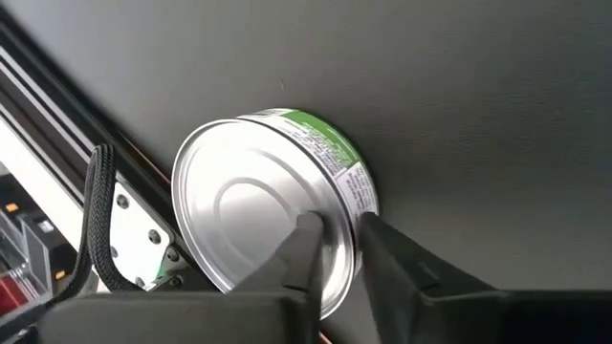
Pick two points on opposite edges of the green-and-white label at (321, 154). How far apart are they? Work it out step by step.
Physical size ≈ 5.2 cm
Endpoints: (276, 109), (377, 209)
Apparent size = √((377 − 276)² + (209 − 109)²) = 142 px
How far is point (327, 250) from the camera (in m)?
0.101
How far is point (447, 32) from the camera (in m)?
0.090
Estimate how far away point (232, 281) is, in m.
0.130
